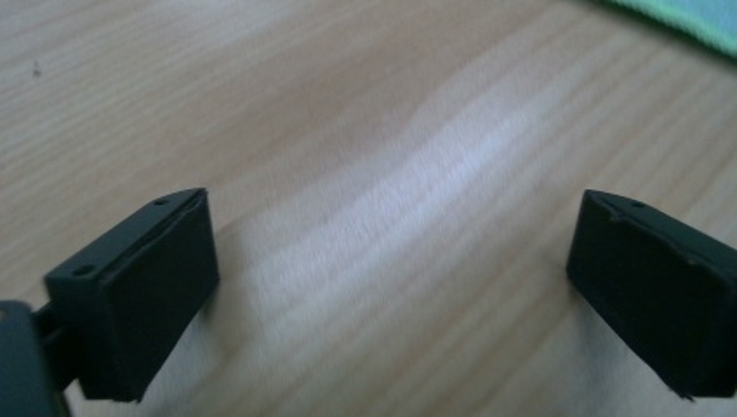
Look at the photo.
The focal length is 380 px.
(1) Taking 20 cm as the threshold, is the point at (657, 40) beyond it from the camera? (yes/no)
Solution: No
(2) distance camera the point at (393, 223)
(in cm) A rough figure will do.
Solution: Approximately 10 cm
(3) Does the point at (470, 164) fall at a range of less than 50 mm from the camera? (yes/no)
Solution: No
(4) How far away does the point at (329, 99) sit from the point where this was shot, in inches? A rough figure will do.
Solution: Approximately 5 in
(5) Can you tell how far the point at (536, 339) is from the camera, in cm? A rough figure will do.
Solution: Approximately 9 cm
